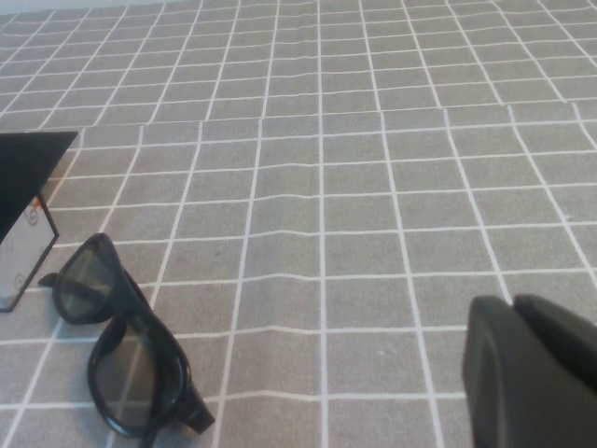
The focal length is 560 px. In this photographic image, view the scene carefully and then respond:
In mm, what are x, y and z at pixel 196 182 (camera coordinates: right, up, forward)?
(-70, 36, 418)

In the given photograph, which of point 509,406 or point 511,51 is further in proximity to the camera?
point 511,51

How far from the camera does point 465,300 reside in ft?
1.022

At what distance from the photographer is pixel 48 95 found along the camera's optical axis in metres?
0.556

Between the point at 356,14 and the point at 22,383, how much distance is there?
57.6cm

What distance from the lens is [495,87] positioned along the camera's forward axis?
0.516m

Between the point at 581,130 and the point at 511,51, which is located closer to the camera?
the point at 581,130

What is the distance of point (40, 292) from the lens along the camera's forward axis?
335 mm

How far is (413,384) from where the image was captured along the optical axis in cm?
27.0

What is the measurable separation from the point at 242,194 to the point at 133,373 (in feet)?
0.525

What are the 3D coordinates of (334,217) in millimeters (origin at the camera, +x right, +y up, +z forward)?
(29, 8, 376)

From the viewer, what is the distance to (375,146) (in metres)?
0.445

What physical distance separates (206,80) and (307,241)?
0.275 metres

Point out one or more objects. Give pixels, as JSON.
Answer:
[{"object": "glasses", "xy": [122, 350]}]

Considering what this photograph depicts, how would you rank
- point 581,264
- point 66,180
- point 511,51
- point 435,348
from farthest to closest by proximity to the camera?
point 511,51 → point 66,180 → point 581,264 → point 435,348

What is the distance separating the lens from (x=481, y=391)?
0.107 meters

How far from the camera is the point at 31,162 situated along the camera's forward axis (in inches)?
14.77

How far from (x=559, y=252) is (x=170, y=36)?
50.8cm
